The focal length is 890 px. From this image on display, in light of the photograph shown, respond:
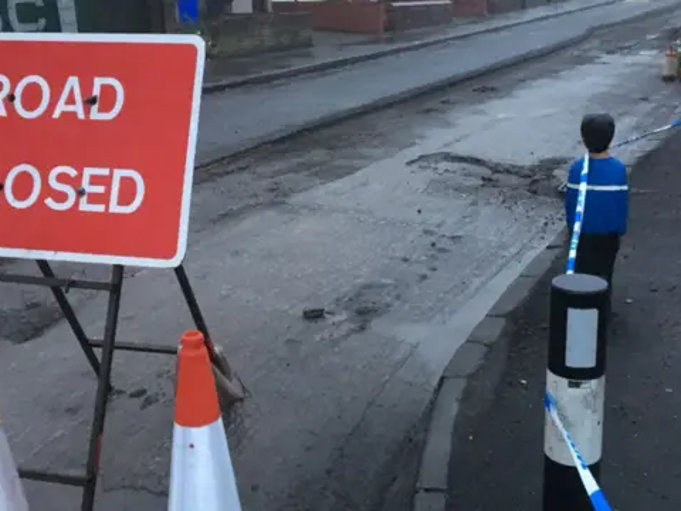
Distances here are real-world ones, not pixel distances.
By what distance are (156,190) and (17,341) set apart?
310 cm

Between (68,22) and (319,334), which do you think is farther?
(68,22)

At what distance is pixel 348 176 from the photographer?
10.5 m

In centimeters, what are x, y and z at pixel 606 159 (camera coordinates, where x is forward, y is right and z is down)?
(498, 150, -54)

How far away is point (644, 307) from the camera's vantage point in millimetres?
6024

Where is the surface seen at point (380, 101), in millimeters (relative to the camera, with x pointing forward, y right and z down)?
(15470, 703, -2671)

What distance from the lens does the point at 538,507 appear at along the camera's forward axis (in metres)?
3.86

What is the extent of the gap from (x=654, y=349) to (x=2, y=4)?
13.3 meters

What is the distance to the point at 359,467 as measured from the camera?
443 cm

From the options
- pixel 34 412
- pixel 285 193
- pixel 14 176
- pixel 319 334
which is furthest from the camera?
pixel 285 193

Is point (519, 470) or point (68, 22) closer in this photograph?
point (519, 470)

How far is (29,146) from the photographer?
11.6 feet

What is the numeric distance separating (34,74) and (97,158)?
461mm

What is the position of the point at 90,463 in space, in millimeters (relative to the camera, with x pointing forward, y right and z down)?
(3334, -925, 769)

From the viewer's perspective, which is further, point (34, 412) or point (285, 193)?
point (285, 193)

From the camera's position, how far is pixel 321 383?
5331mm

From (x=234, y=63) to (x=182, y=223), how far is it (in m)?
17.7

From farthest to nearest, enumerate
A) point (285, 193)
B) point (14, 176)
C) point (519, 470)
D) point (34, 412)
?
point (285, 193)
point (34, 412)
point (519, 470)
point (14, 176)

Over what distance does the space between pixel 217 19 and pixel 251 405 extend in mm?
17724

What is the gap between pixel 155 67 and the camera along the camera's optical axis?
11.5ft

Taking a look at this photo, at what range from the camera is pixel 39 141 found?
3540 mm

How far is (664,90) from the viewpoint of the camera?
655 inches

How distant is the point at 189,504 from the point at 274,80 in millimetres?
16240
